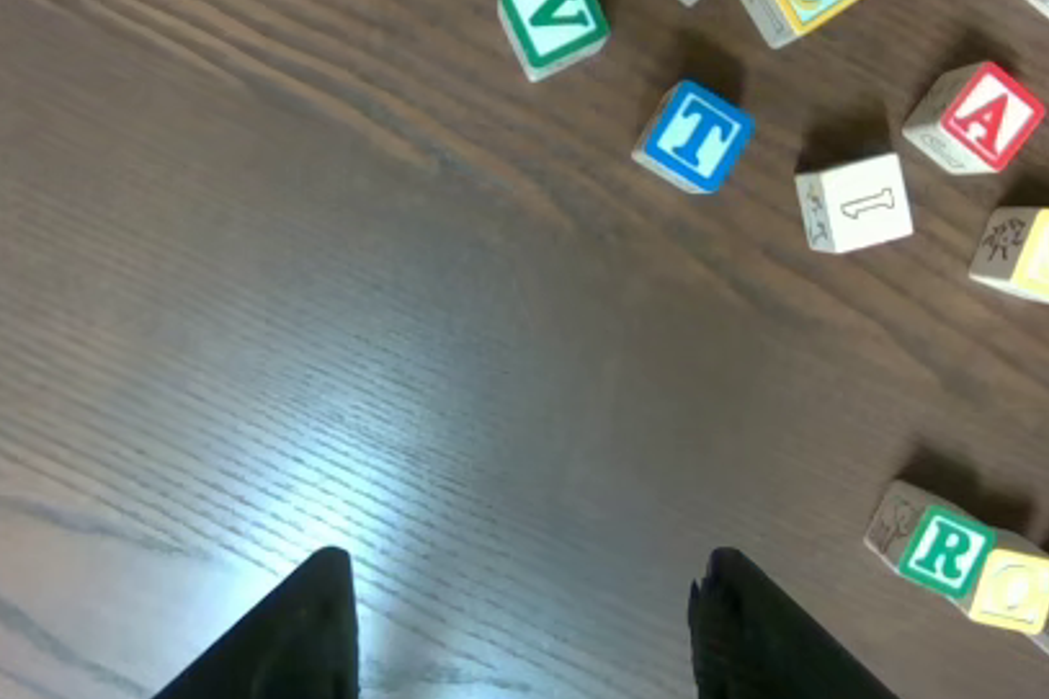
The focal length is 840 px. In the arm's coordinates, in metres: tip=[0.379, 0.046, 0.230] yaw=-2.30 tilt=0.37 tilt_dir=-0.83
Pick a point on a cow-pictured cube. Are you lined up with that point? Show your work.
Cow-pictured cube: at (980, 114)
Spot straight below the gripper: (492, 332)
Gap right in the picture ≈ 0.172 m
Gap up in the picture ≈ 0.084 m
Picture right, in the arm's axes = (cos(yaw), sin(yaw)) = (cos(-2.30), sin(-2.30)) = (-0.666, -0.746)
Picture up, in the arm's axes = (-sin(yaw), cos(yaw)) = (0.746, -0.666)
Move = gap right × picture right + gap up × picture up = 0.172 × (-0.666, -0.746) + 0.084 × (0.746, -0.666) = (-0.052, -0.184) m
Goal = tip + move = (0.379, 0.046) + (-0.052, -0.184) = (0.327, -0.138) m
Distance to move = √((-0.052)² + (-0.184)²) = 0.191 m
Lined up (within 0.02 m)? 0.191 ≥ 0.02, so no
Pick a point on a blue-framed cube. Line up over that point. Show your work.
Blue-framed cube: at (699, 132)
Spot straight below the gripper: (492, 332)
Gap right in the picture ≈ 0.072 m
Gap up in the picture ≈ 0.076 m
Picture right, in the arm's axes = (cos(yaw), sin(yaw)) = (cos(-2.30), sin(-2.30)) = (-0.666, -0.746)
Picture up, in the arm's axes = (-sin(yaw), cos(yaw)) = (0.746, -0.666)
Move = gap right × picture right + gap up × picture up = 0.072 × (-0.666, -0.746) + 0.076 × (0.746, -0.666) = (0.009, -0.104) m
Goal = tip + move = (0.379, 0.046) + (0.009, -0.104) = (0.388, -0.058) m
Distance to move = √(0.009² + (-0.104)²) = 0.104 m
Lined up to begin with (within 0.02 m)? 0.104 ≥ 0.02, so no
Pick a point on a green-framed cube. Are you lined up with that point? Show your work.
Green-framed cube: at (550, 11)
Spot straight below the gripper: (492, 332)
Gap right in the picture ≈ 0.019 m
Gap up in the picture ≈ 0.116 m
Picture right, in the arm's axes = (cos(yaw), sin(yaw)) = (cos(-2.30), sin(-2.30)) = (-0.666, -0.746)
Picture up, in the arm's axes = (-sin(yaw), cos(yaw)) = (0.746, -0.666)
Move = gap right × picture right + gap up × picture up = 0.019 × (-0.666, -0.746) + 0.116 × (0.746, -0.666) = (0.074, -0.091) m
Goal = tip + move = (0.379, 0.046) + (0.074, -0.091) = (0.453, -0.045) m
Distance to move = √(0.074² + (-0.091)²) = 0.117 m
Lined up (within 0.02 m)? 0.117 ≥ 0.02, so no
